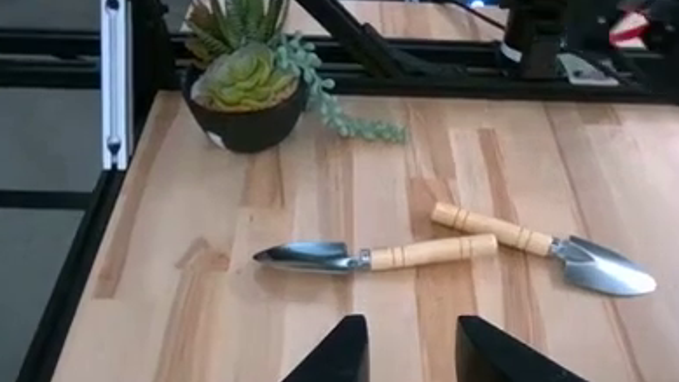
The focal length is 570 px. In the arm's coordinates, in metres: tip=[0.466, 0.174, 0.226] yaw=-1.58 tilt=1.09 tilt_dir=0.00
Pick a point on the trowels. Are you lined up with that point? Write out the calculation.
Trowels: pixel (372, 257)
Spot straight below the gripper: below the picture
Offset right in the picture ≈ -0.012 m
Offset up in the picture ≈ 0.207 m
Picture right, in the arm's axes = (cos(yaw), sin(yaw)) = (cos(-1.58), sin(-1.58)) = (-0.009, -1.000)
Picture up, in the arm's axes = (-sin(yaw), cos(yaw)) = (1.000, -0.009)
Move = offset right × picture right + offset up × picture up = -0.012 × (-0.009, -1.000) + 0.207 × (1.000, -0.009) = (0.207, 0.010) m
New position = tip + move = (0.466, 0.174) + (0.207, 0.010) = (0.673, 0.184) m
Distance to move = √(0.207² + 0.010²) = 0.207 m
Lined up (within 0.02 m)? 0.207 ≥ 0.02, so no
